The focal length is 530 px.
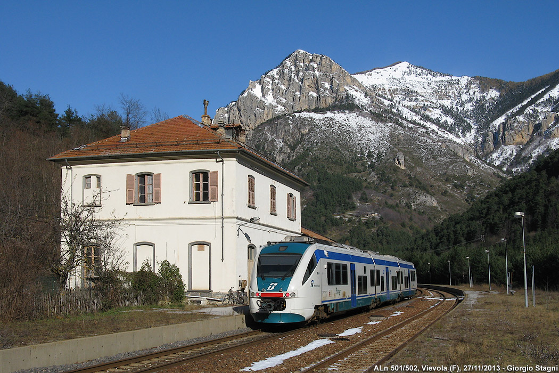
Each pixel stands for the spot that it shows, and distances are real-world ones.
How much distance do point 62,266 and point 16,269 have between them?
549 centimetres

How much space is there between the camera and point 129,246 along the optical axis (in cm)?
2650

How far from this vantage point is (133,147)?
2762cm

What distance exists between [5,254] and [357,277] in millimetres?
12777

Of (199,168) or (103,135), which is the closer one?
(199,168)

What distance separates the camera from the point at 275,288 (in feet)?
53.2

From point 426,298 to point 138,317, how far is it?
2700 cm

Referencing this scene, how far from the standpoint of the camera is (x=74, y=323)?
49.3 feet

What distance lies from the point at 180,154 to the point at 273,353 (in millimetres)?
15945

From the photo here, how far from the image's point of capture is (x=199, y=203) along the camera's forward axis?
25.9m

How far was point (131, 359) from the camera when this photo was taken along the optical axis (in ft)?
36.0

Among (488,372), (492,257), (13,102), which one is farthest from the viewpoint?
(492,257)

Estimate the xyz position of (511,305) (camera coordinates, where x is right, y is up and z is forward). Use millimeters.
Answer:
(12465, -6397, 28750)

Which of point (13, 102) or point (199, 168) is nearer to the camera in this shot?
point (199, 168)

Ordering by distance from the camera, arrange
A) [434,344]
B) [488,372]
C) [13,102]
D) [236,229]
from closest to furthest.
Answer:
1. [488,372]
2. [434,344]
3. [236,229]
4. [13,102]

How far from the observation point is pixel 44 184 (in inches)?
1571

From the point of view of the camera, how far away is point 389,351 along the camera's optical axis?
11.9 metres

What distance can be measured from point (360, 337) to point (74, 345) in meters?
7.46

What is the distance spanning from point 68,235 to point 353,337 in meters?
12.0

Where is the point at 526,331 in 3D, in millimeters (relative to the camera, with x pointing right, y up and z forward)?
(7370, -4308, 15938)

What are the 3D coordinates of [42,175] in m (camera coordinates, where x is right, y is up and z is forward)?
(-18.03, 0.83, 40.75)

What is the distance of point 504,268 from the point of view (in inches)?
2758
